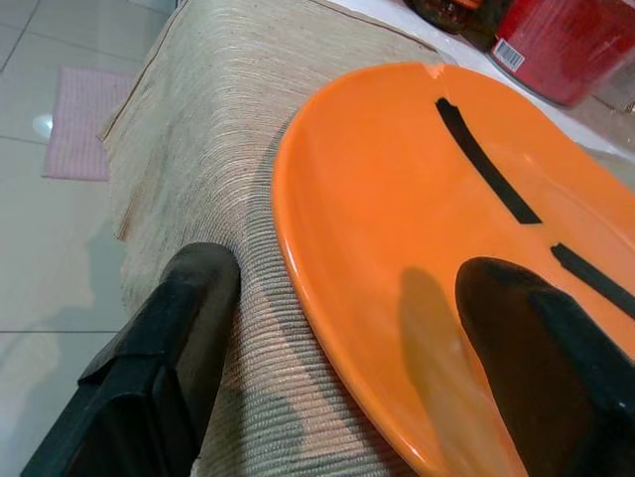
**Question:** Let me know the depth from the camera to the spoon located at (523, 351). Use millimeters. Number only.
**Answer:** can't see any spoon

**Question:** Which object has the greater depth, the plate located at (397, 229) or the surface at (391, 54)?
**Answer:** surface at (391, 54)

